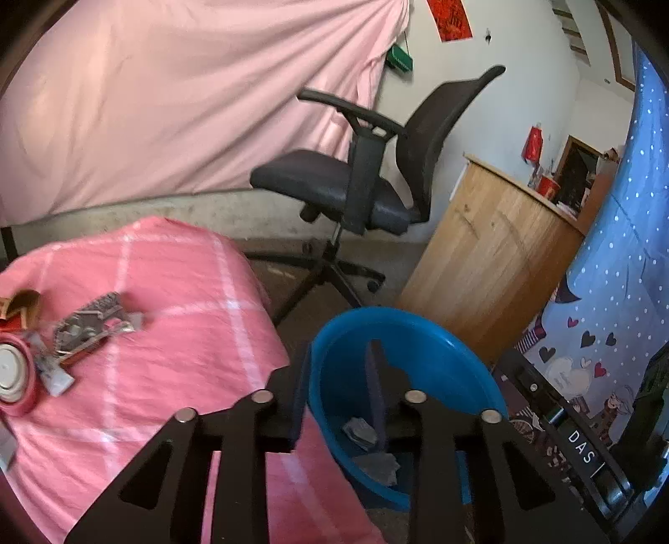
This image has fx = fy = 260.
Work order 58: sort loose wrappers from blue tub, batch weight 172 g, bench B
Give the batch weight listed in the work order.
172 g
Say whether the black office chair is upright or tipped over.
Upright
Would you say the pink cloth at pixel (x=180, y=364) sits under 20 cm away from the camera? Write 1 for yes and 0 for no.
1
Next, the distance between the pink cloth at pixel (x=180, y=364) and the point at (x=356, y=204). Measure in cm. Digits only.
45.2
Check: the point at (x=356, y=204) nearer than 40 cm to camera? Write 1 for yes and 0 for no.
0
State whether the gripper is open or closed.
The gripper is open.
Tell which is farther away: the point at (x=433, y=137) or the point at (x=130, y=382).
point at (x=433, y=137)
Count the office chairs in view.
There is one office chair.
